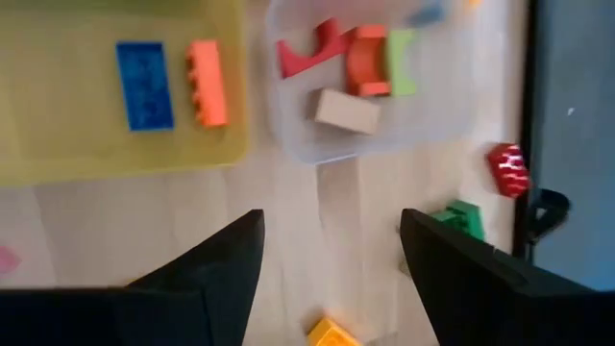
From the lens, the spot at (294, 186) is about 31.2 cm away.
Between the spot at (47, 192) and the spot at (531, 116), the one that lies farther from the camera is the spot at (531, 116).
Of the blue block at pixel (145, 84) and the spot at (388, 218), the one nearer the lens is the blue block at pixel (145, 84).
Between the yellow tray at pixel (115, 144) and the spot at (328, 259), the more distant from the lens is the spot at (328, 259).
